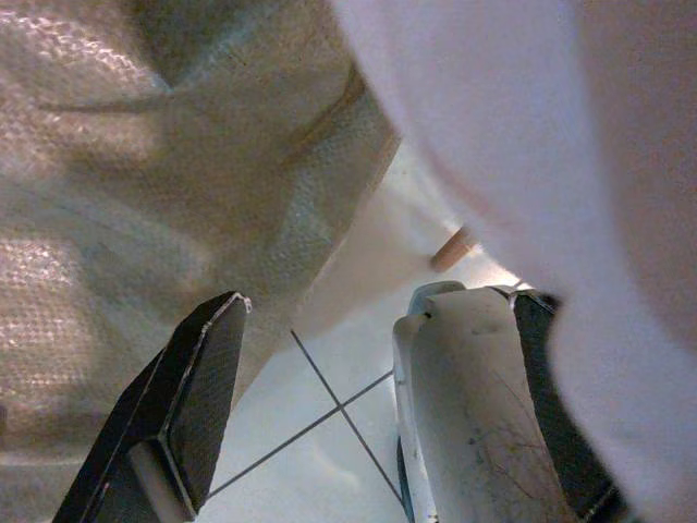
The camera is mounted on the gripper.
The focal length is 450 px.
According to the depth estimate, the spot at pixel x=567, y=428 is 0.078 m from the camera.
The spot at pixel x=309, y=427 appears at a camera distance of 0.609 m.
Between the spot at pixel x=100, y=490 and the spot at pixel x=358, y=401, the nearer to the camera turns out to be the spot at pixel x=100, y=490.
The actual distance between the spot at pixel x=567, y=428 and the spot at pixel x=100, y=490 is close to 0.075 m.
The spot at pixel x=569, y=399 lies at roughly 0.078 m from the camera.
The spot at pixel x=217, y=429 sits 0.088 m from the camera.
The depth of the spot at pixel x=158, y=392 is 0.075 m.
